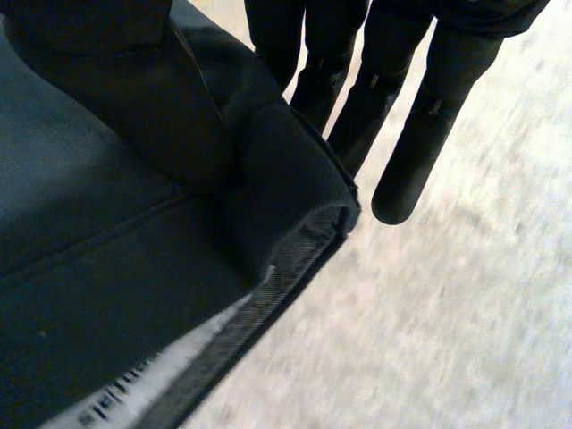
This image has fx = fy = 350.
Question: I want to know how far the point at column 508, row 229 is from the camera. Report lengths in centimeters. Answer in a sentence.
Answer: Relative to the camera, the point at column 508, row 229 sits at a depth of 53.5 centimeters.

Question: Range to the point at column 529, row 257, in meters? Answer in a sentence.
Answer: The range from the camera to the point at column 529, row 257 is 0.523 meters.

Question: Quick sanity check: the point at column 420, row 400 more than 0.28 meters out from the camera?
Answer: yes

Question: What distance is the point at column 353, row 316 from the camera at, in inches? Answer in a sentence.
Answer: The range from the camera to the point at column 353, row 316 is 21.8 inches.

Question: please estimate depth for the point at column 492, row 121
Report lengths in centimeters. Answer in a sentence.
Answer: Seen from the camera, the point at column 492, row 121 lies at a depth of 56.5 centimeters.

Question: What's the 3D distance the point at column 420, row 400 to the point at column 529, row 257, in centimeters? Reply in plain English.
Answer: Straight-line distance, the point at column 420, row 400 to the point at column 529, row 257: 26.8 centimeters.

